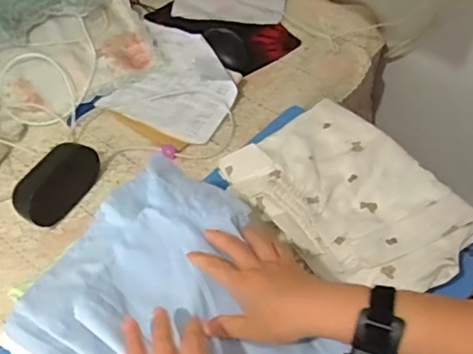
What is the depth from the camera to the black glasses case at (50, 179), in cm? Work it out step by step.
Opposite edges: (22, 217), (92, 148)
Physical size parallel to the image plane ≈ 14.3 cm
Size in pixels = √((92 - 22)² + (217 - 148)²) = 98 px
Focal length ≈ 530 px
Distance = focal length · physical size / size in pixels = 530 · 14.3 / 98 = 77.3 cm
